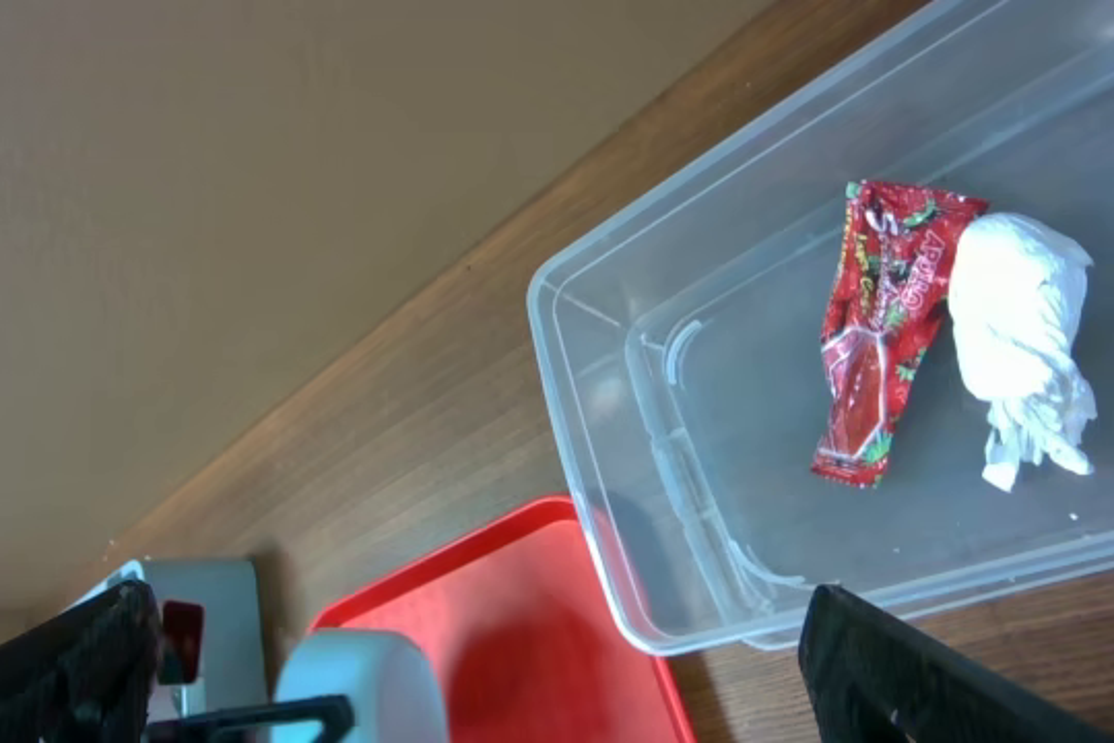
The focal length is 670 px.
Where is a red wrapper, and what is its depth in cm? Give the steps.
Pixel: (906, 219)
Edges: (813, 469), (921, 188)
Size in the image = √((921 - 813)² + (469 - 188)²) = 301 px
Physical size ≈ 13.4 cm
Distance from the camera = focal length × physical size / size in the image = 670 × 13.4 / 301 = 29.8 cm
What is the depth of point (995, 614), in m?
0.267
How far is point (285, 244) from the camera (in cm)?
46.7
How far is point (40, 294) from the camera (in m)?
0.450
